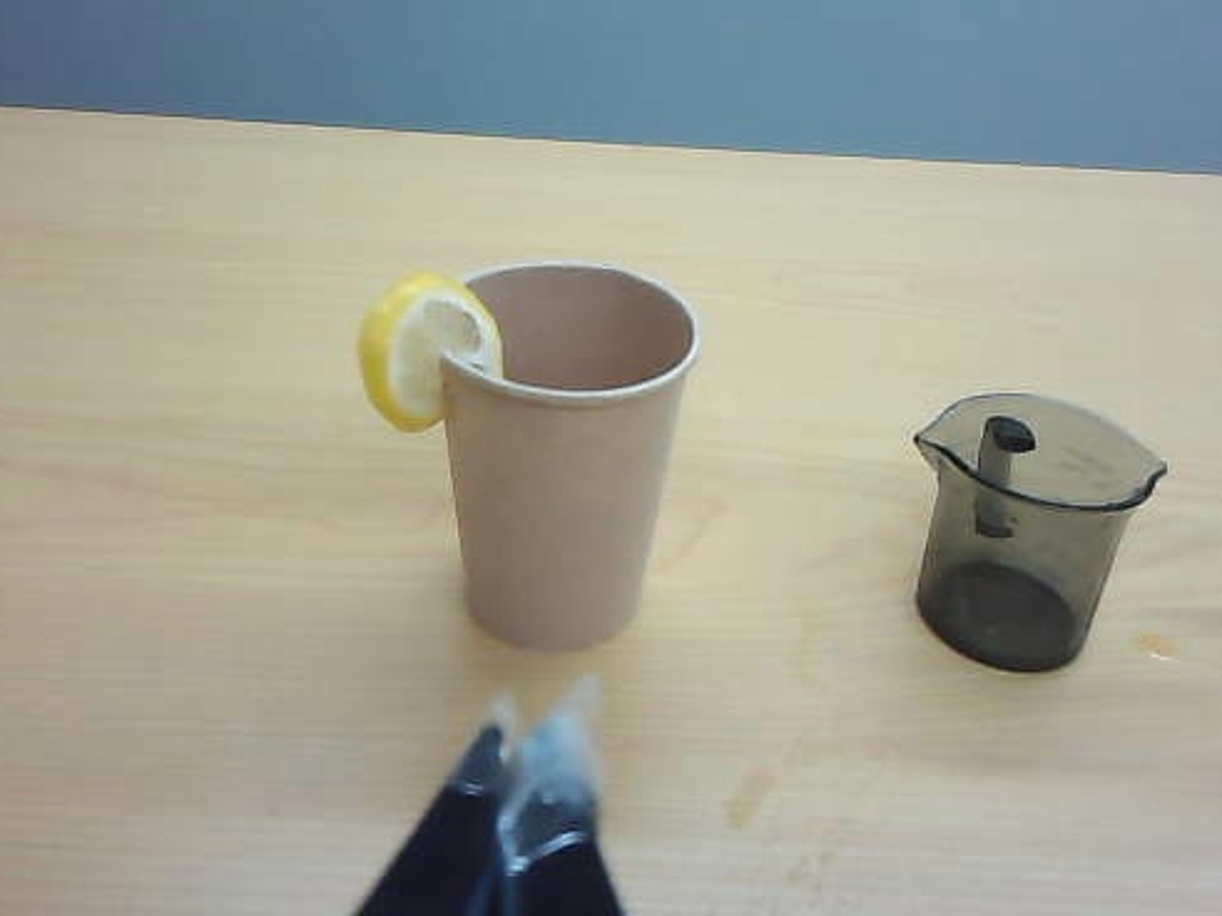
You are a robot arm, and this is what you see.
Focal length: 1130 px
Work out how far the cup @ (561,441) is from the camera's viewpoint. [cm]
approximately 27.8 cm
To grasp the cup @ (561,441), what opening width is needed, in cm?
approximately 5.9 cm
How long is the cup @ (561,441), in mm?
approximately 110 mm
